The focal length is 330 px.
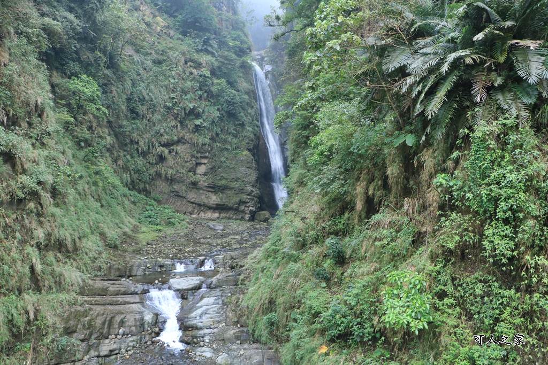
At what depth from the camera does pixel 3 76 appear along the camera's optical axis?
10.8 metres

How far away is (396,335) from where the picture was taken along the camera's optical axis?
5758 mm

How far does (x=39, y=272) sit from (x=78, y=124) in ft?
30.6

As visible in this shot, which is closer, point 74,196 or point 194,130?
point 74,196

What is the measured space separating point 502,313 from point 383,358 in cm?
204

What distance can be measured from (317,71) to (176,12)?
2608 centimetres

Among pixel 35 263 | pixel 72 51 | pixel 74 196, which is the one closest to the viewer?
pixel 35 263

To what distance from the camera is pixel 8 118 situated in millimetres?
10695

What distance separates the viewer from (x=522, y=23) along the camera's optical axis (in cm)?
574

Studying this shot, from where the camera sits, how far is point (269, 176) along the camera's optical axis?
27641 mm

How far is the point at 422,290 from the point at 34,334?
9.39 metres

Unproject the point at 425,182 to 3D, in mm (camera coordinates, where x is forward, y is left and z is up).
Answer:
(6828, -3179, 0)

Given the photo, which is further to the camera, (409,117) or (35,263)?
(35,263)

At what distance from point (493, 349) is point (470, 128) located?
12.4ft

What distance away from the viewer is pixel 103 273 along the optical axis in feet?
38.4

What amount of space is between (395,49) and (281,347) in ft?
25.0

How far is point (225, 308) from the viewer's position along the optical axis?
35.5ft

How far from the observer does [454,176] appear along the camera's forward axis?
5.96 m

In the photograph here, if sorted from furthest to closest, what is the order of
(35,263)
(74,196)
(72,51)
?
(72,51)
(74,196)
(35,263)

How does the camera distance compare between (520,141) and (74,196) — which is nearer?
(520,141)

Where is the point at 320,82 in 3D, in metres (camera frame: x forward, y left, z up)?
(9.70, -1.39, 2.98)

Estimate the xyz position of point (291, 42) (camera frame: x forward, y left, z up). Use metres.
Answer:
(19.56, -1.08, 8.42)

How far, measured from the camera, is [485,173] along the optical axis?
215 inches
